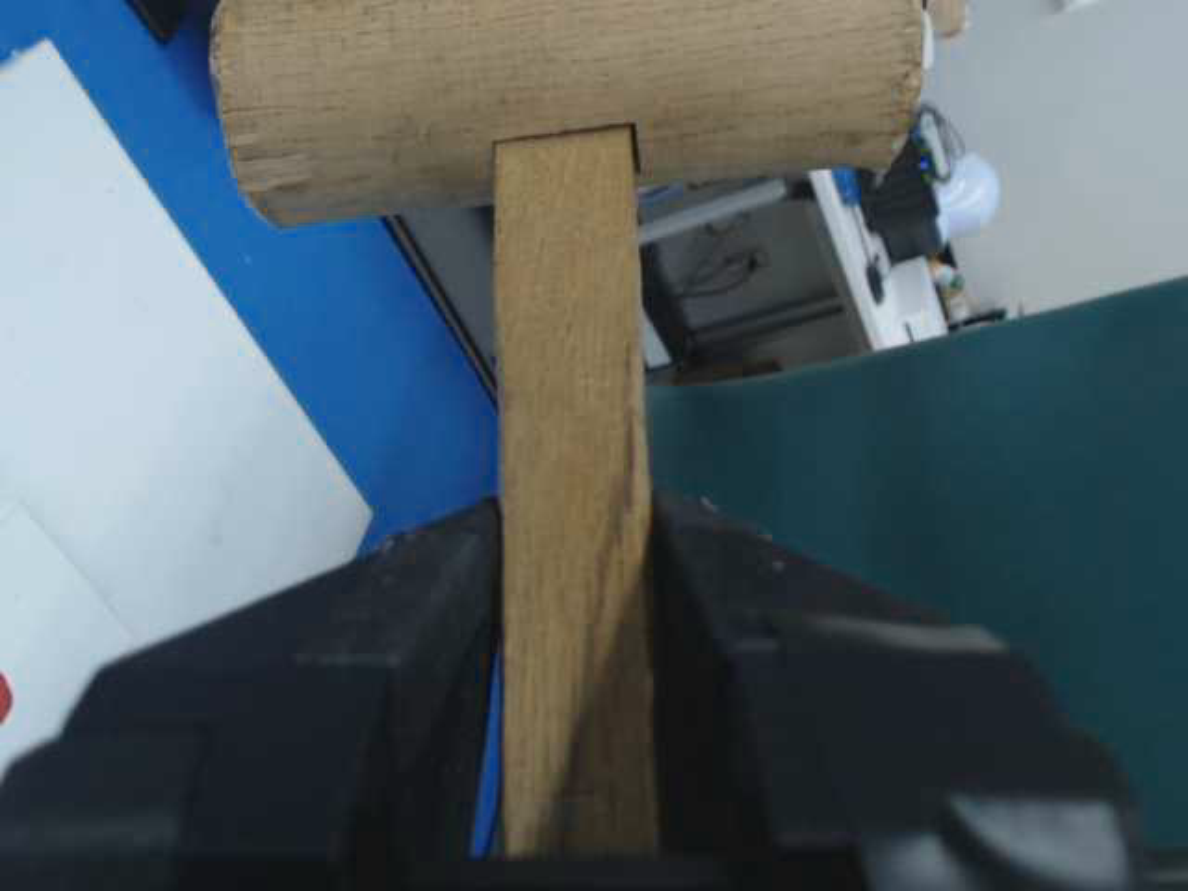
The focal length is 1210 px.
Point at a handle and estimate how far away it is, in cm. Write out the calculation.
Position in the image: (572, 466)
Edges: (504, 492), (650, 489)
Size in the image = √((650 − 504)² + (492 − 489)²) = 146 px
Real size ≈ 1.7 cm
Depth = focal length × real size / size in the image = 1210 × 1.7 / 146 = 14.1 cm
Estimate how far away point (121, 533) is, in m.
0.38
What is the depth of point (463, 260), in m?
0.66
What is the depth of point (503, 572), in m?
0.13
